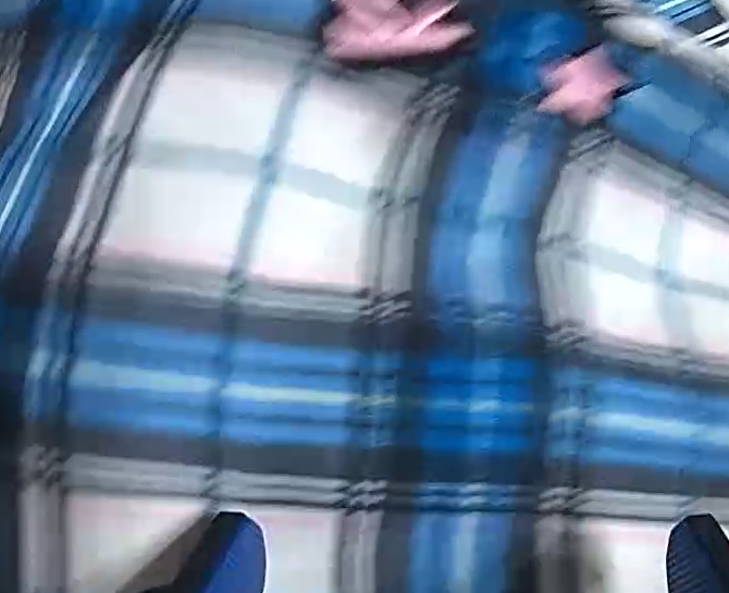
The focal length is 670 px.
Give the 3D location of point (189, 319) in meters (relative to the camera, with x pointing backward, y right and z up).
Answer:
(-0.118, -0.031, -0.004)

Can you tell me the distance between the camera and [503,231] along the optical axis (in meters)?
0.137

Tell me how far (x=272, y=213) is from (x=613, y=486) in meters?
0.085

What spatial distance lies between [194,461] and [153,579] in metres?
0.022

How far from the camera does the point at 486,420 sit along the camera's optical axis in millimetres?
123

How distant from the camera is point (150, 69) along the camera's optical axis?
0.129 metres

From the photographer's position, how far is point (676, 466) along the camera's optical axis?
12.7 cm

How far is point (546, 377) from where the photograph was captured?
0.126 m

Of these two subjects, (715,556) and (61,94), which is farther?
(61,94)

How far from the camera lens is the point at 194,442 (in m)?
0.113

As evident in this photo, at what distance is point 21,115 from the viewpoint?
0.413ft

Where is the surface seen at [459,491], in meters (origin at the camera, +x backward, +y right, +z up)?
(-0.119, 0.017, -0.036)

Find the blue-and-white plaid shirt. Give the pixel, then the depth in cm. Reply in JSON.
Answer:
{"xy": [419, 287], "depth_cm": 12.8}

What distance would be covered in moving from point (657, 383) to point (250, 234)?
8.8cm

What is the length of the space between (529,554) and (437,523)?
0.019 metres

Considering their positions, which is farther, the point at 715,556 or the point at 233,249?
the point at 233,249

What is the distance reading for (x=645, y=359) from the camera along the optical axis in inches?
5.20
